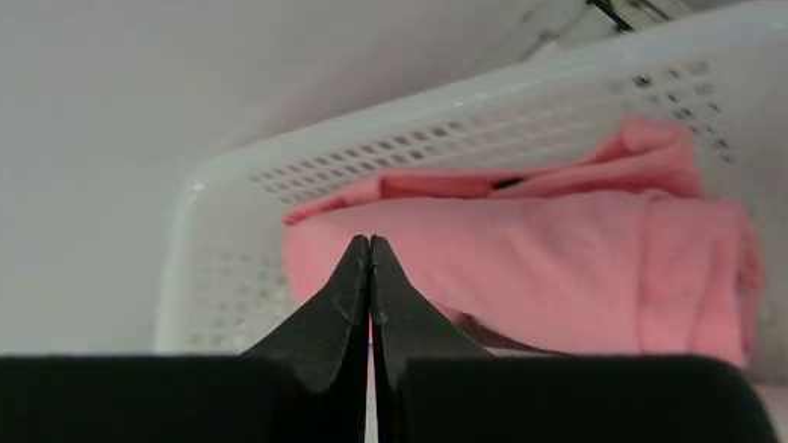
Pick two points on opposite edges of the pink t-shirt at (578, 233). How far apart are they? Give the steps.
True size ~ 24.2 cm
Edge pixels: (291, 211), (759, 248)
Apparent size = sqrt((759 - 291)**2 + (248 - 211)**2) = 469 px
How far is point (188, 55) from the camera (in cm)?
30.8
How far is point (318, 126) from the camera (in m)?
0.315
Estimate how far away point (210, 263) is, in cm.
36.5
